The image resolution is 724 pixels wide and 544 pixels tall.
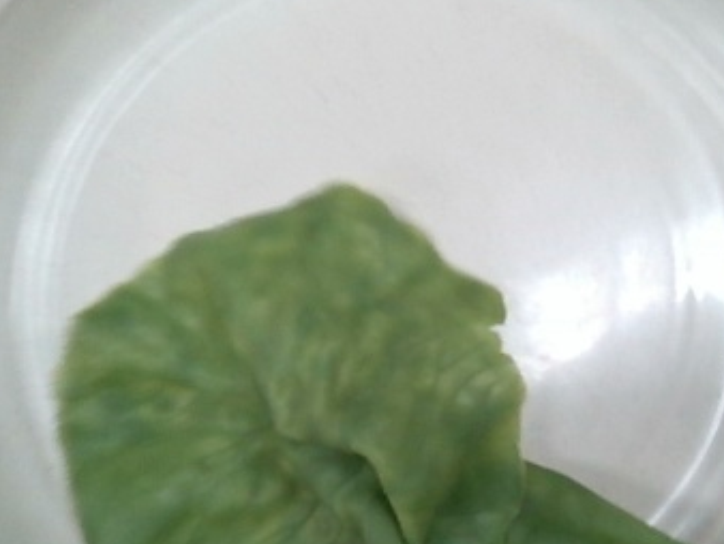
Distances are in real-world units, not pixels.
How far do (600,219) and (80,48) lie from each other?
119 mm

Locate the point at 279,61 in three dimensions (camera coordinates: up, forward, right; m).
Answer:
(0.046, 0.189, -0.018)

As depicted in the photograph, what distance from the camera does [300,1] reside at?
193 mm

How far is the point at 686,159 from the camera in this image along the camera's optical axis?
182 millimetres

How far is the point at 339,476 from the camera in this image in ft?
0.489

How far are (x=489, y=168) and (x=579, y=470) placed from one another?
6.8cm

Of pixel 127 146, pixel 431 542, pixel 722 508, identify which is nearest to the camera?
pixel 431 542

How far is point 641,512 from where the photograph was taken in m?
0.163

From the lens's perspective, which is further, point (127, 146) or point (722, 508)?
point (127, 146)

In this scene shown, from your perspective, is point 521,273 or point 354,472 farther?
point 521,273

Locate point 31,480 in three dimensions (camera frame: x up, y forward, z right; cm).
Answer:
(-4.1, 16.8, -6.5)

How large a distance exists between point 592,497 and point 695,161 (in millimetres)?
81

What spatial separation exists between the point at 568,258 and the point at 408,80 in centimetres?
5.4

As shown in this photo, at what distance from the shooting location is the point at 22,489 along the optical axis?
0.168 meters

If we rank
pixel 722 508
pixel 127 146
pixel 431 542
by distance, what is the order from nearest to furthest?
pixel 431 542 < pixel 722 508 < pixel 127 146

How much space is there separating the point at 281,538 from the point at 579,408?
67 mm

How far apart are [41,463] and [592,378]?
113 millimetres

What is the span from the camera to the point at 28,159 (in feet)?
0.604

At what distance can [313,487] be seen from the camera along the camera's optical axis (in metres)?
0.149

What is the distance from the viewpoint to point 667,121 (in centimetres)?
18.5

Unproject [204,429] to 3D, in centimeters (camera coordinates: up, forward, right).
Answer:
(-2.9, 15.6, -2.9)

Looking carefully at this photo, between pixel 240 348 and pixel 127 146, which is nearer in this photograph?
pixel 240 348

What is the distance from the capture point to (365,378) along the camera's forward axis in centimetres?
15.8
